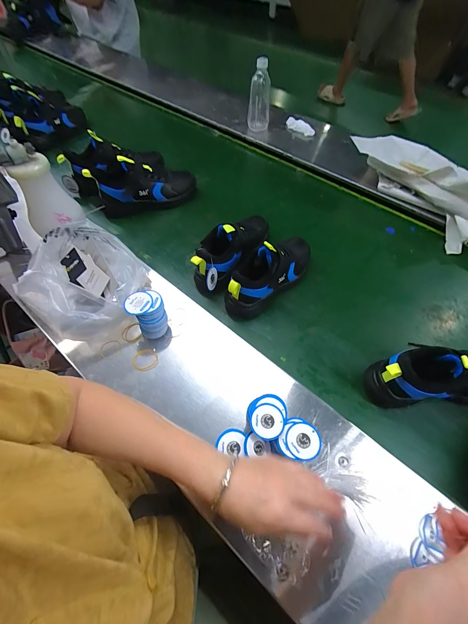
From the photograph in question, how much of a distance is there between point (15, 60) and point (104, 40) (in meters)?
0.502

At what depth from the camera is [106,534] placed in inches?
9.13

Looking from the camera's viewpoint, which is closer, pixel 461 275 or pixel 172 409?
pixel 172 409

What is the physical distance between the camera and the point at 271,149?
0.837 meters

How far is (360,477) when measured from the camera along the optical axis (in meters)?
0.383

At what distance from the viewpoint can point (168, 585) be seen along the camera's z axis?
0.321 metres

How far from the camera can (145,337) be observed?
495mm

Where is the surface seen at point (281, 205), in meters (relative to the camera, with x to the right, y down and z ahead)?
(0.129, -0.290, 0.727)

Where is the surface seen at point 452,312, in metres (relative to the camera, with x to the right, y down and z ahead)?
(0.456, 0.001, 0.559)

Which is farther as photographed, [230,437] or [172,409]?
[172,409]

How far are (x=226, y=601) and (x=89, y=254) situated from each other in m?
0.713

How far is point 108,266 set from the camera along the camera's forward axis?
49.2 centimetres

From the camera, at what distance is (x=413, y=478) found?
0.384 meters

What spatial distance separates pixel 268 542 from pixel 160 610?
0.139m

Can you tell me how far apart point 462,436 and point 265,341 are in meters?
0.365

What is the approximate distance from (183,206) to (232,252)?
291mm

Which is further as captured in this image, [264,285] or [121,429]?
[264,285]

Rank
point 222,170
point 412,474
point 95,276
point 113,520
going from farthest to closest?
1. point 222,170
2. point 95,276
3. point 412,474
4. point 113,520

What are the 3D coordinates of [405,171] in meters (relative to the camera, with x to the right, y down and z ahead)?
(0.421, -0.345, 0.658)

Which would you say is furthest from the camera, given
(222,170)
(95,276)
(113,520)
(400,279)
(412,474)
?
(222,170)

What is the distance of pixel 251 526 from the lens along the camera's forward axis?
0.918ft

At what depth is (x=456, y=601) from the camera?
0.195 meters

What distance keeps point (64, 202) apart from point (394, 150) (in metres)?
0.808
